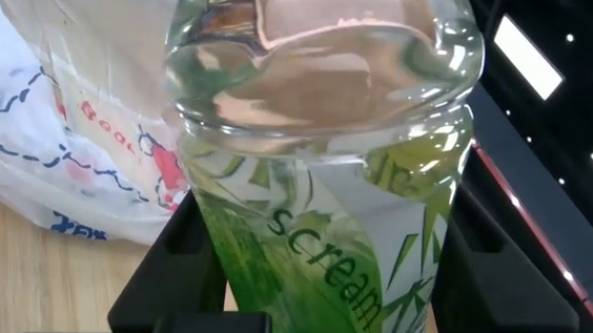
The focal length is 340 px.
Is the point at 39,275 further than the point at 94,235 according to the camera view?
No

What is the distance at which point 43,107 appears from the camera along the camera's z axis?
0.560 ft

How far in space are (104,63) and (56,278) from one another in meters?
0.21

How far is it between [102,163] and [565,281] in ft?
7.44

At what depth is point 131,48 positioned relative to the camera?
0.36m

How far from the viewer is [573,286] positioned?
1744 millimetres

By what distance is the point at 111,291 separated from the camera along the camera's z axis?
203 mm

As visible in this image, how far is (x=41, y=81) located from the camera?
17.8 cm

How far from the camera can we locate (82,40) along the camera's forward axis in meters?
0.30

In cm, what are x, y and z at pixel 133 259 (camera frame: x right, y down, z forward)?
(-10.9, 6.3, 23.0)

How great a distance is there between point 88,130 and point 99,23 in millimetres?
136

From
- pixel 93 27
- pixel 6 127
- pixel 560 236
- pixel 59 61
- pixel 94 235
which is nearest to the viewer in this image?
pixel 6 127

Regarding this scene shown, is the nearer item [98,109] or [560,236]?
[98,109]

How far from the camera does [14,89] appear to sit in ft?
0.55

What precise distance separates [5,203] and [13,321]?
0.185 ft

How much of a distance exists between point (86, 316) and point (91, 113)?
0.516 ft

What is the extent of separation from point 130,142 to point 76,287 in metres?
0.14

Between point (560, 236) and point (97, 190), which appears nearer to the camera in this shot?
point (97, 190)

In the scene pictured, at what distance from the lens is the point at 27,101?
0.554 ft

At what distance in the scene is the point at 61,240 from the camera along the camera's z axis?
0.19m

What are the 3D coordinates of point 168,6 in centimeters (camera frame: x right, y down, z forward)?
(-12.6, -15.8, 33.8)

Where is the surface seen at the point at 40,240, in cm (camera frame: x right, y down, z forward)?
(-13.4, 3.9, 17.9)

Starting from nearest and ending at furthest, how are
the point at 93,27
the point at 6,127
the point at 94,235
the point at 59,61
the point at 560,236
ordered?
the point at 6,127 < the point at 94,235 < the point at 59,61 < the point at 93,27 < the point at 560,236
